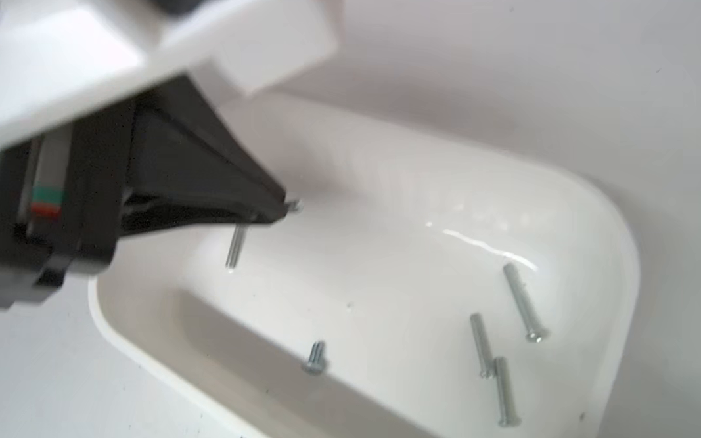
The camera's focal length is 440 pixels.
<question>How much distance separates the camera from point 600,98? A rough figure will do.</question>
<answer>Somewhere near 324 millimeters.</answer>
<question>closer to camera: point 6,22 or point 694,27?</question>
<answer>I'd say point 6,22.</answer>
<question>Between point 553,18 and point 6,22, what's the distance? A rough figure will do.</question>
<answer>Close to 374 millimeters.</answer>
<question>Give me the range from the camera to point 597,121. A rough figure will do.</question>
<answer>Point 597,121 sits about 314 millimeters away.</answer>
